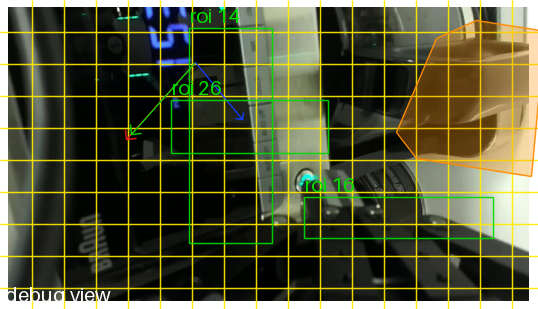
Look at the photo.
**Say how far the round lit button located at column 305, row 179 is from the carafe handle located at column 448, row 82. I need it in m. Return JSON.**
{"result_m": 0.080}

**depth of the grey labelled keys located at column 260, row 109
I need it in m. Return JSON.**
{"result_m": 0.160}

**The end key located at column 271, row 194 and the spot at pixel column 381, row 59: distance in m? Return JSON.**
{"result_m": 0.089}

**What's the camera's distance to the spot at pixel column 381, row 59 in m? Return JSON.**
{"result_m": 0.186}

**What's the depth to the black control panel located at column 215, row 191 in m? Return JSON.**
{"result_m": 0.155}

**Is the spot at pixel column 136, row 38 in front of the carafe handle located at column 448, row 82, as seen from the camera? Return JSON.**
{"result": true}

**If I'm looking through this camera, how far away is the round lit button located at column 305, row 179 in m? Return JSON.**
{"result_m": 0.168}

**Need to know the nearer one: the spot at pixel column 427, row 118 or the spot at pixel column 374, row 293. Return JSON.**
{"result": "spot at pixel column 374, row 293"}

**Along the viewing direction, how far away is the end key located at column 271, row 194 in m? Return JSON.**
{"result_m": 0.164}

